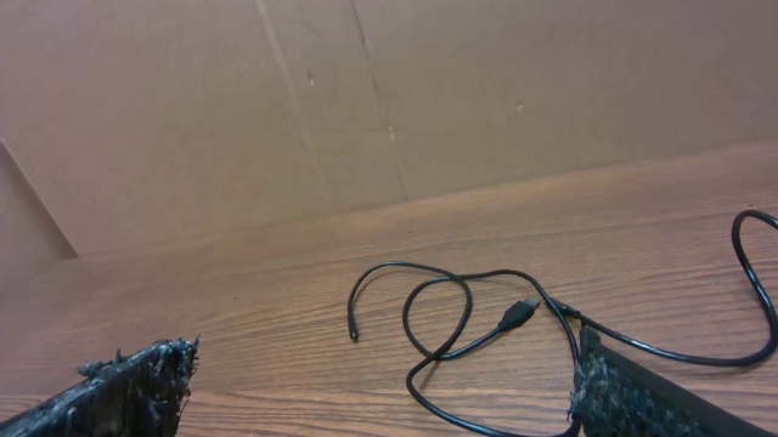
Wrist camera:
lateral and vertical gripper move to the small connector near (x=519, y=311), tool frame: 11.7 cm to the right, 15.0 cm down
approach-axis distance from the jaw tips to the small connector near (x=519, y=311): 21.1 cm
